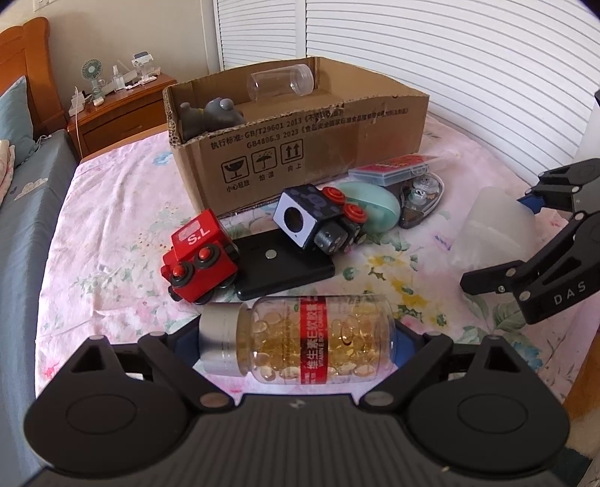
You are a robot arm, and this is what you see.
1. The red toy train located at column 199, row 259 or the open cardboard box located at column 319, row 150: which one is farther away from the camera? Answer in a sentence.
The more distant is the open cardboard box.
2. If I'm looking through this camera, how far away is the grey toy located at column 210, row 116? Tell me briefly.
Estimated at 273 millimetres.
3. Is it the black flat block located at column 285, row 268 or the spot at pixel column 366, row 339 that's farther from the camera? Answer in a sentence.
The black flat block located at column 285, row 268 sits farther back.
4. If you measured from the camera, how much farther would the spot at pixel column 475, row 118 be than the spot at pixel column 215, row 228? Tell me briefly.
240 millimetres behind.
5. Camera-to-nightstand located at column 124, row 105 range? Answer in a sentence.
It's about 799 millimetres away.
6. Need depth of the spot at pixel column 404, row 86 from the camera. Tell me briefly.
Maybe 258 millimetres.
7. At what distance from the camera does the black toy engine located at column 319, row 221 appear? Tell me briefly.
170 millimetres or so.
8. please estimate depth for the spot at pixel column 281, row 245
Answer in a sentence.
I'd say 198 millimetres.
